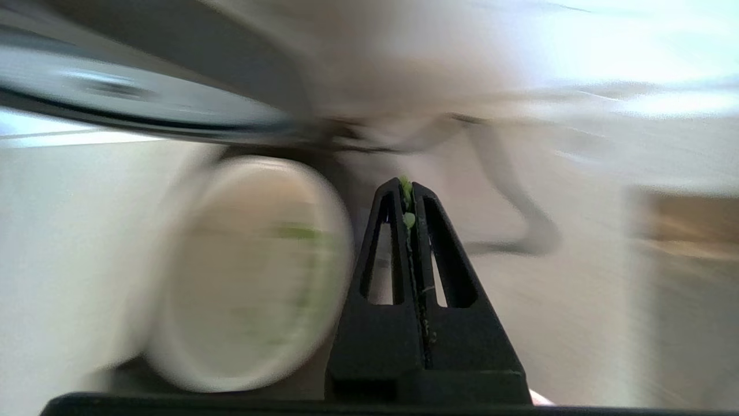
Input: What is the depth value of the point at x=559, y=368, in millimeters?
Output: around 398 millimeters
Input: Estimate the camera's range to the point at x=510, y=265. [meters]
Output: around 0.451 meters
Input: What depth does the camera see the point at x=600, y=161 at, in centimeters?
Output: around 44.3 centimeters
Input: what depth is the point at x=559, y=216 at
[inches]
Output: around 17.6 inches
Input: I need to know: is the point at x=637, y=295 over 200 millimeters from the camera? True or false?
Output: true
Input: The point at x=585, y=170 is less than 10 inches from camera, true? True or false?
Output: false
